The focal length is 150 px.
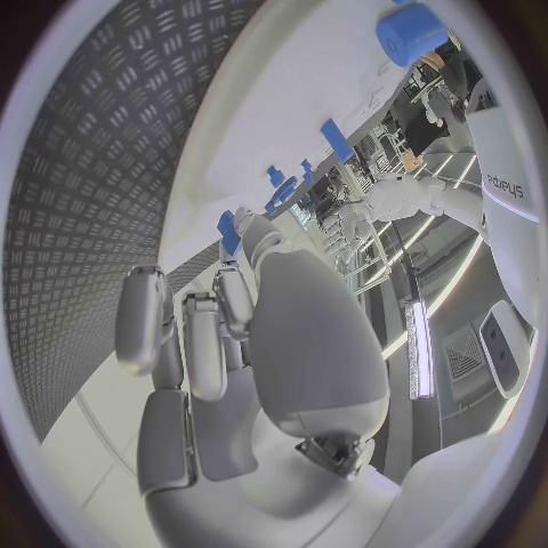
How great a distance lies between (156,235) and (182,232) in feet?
0.078

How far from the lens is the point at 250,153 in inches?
3.41

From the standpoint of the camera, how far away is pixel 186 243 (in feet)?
0.490

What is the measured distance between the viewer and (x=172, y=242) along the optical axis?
12.1 centimetres

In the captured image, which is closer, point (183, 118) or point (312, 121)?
point (183, 118)

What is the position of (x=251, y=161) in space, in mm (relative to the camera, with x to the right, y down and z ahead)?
(-12, -63, 97)

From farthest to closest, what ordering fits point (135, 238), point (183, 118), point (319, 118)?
point (319, 118) > point (135, 238) > point (183, 118)

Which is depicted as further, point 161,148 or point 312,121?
point 312,121

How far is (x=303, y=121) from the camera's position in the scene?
0.302 feet

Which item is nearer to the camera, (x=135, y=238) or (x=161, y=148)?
(x=161, y=148)

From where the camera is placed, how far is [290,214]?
1560 millimetres

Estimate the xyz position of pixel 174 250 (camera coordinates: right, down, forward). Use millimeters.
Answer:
(-94, -19, 136)

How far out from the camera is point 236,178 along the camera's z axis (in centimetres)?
10.2

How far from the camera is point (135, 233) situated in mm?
78

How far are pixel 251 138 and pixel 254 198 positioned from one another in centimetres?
14.4

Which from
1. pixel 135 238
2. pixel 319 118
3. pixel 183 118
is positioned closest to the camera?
pixel 183 118

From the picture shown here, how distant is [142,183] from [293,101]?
8.9 cm

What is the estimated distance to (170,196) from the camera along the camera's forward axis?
8.2 centimetres

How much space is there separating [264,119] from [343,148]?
95mm

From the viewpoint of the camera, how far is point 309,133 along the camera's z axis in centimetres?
11.8

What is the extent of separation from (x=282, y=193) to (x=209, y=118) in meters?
0.231

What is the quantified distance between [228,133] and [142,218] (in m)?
0.067

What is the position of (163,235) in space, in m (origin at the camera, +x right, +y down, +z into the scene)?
(-0.083, -0.024, 0.104)
